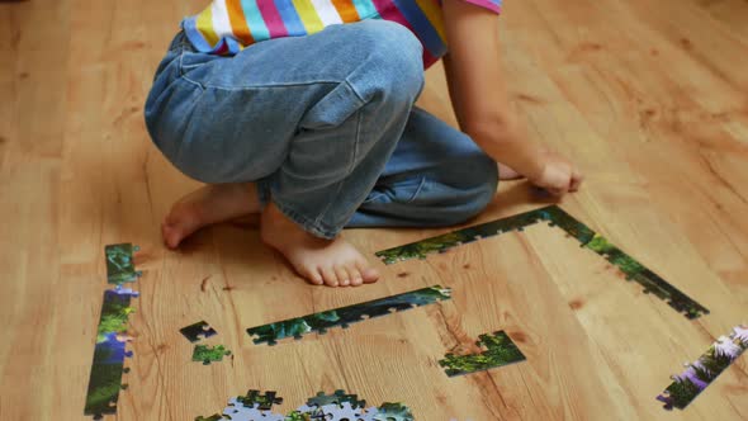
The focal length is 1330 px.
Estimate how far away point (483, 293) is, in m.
1.622
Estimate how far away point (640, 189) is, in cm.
181.0
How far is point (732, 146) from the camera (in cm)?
191.2
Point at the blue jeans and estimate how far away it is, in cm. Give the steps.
Pixel: (321, 129)
Endpoints: (151, 89), (496, 173)
Span in pixels = √((496 − 151)² + (173 − 89)²) = 355 px
Physical span ≈ 42.0 cm
Distance from the camera = focal length × physical span / span in pixels = 1330 × 42.0 / 355 = 157.4 cm
